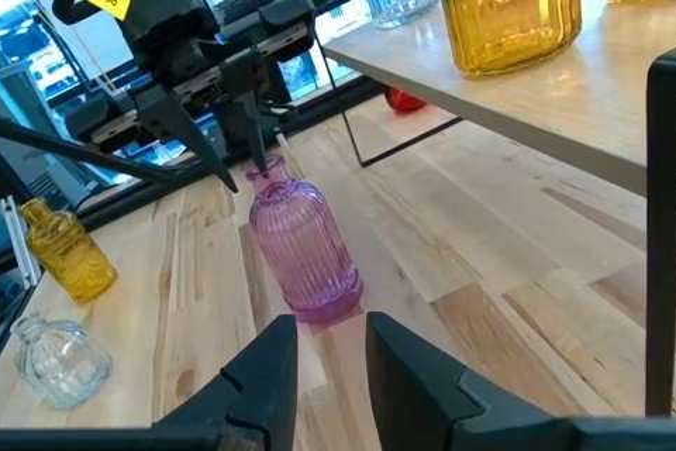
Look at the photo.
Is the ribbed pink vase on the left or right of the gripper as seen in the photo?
Confirmed: left.
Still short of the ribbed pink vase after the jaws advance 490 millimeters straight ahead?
No.
